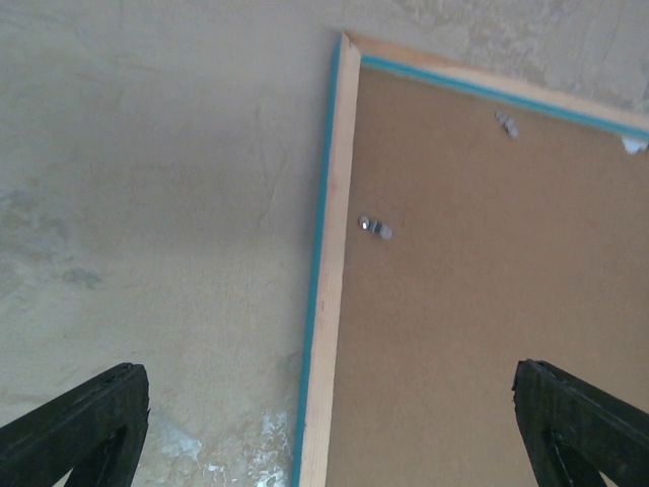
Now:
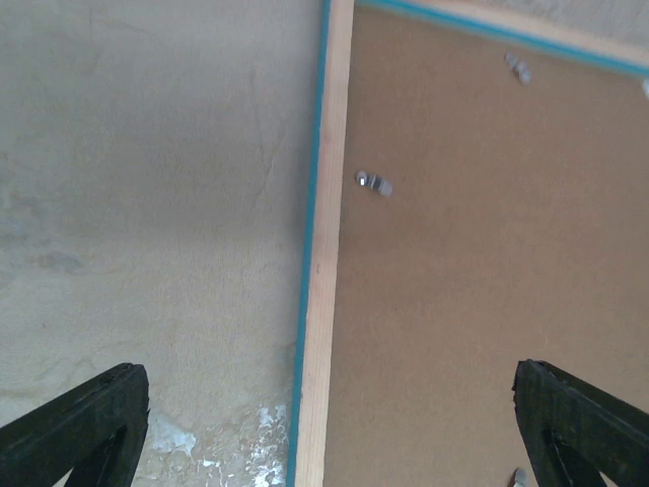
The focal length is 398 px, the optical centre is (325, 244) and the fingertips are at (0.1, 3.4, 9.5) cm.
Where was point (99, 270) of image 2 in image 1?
[117, 285]
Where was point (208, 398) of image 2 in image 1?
[214, 405]
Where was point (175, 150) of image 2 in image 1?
[187, 177]
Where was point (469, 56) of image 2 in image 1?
[461, 112]
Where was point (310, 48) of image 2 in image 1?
[315, 91]
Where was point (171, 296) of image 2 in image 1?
[182, 310]
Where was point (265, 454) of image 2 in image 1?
[266, 459]
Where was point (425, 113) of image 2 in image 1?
[421, 160]
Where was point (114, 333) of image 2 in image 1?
[128, 343]
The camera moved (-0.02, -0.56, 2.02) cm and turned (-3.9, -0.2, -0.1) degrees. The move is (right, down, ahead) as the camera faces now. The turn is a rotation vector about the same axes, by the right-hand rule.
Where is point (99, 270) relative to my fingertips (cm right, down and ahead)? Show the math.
In image 1: (117, 285)
Lens distortion: small
With the camera's turn undone = (117, 285) rotated by (3.9, 0.2, 0.1) degrees = (120, 257)
Disparity in x = 120 - 99 = 21 px
Pixels from centre = 120 - 325 = -205 px
Depth = (focal length × move right - pixels from centre × move ahead) / disparity = (398 × (-0.02) - (-205) × 2.02) / 21 = (-7.96 - (-414.1)) / 21 = 406.14 / 21 = 19.3 cm
Right of the camera = (x - centre x) × depth / focal length = (99 - 325) × 19.3 / 398 = -11.0 cm
Down from the camera = (y - centre y) × depth / focal length = (270 - 244) × 19.3 / 398 = 1.3 cm
From the fingertips = (right, down, depth) - fingertips = (-11.0, 1.3, 19.3) - (0.1, 3.4, 9.5) = (-11.1, -2.1, 9.8) cm
Between the fingers? no
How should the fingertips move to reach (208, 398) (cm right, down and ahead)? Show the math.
In image 1: (214, 405)
Lens distortion: small
With the camera's turn undone = (214, 405) rotated by (3.9, 0.2, 0.1) degrees = (218, 374)
Disparity in y = 374 - 398 = -24 px
Pixels from centre = 374 - 244 = 130 px
Depth = (focal length × move down - pixels from centre × move ahead) / disparity = (398 × (-0.56) - 130 × 2.02) / (-24) = (-222.88 - 262.6) / (-24) = -485.48 / (-24) = 20.2 cm
Right of the camera = (x - centre x) × depth / focal length = (208 - 325) × 20.2 / 398 = -5.9 cm
Down from the camera = (y - centre y) × depth / focal length = (398 - 244) × 20.2 / 398 = 7.8 cm
From the fingertips = (right, down, depth) - fingertips = (-5.9, 7.8, 20.2) - (0.1, 3.4, 9.5) = (-6.0, 4.4, 10.7) cm
Between the fingers? no
